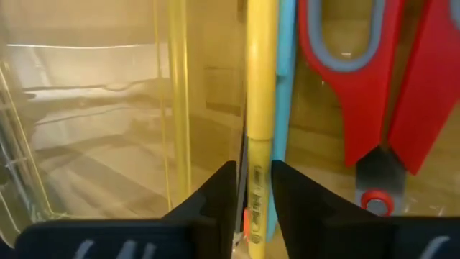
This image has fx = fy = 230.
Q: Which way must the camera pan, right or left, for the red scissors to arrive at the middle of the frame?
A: right
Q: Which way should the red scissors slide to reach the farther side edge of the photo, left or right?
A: left
